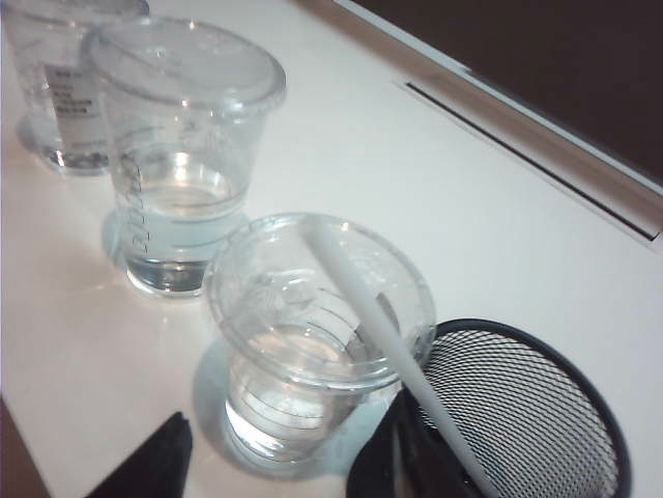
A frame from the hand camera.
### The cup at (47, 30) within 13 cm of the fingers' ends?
No.

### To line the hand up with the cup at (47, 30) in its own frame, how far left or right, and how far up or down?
16.8 cm to the left, then 4.5 cm up.

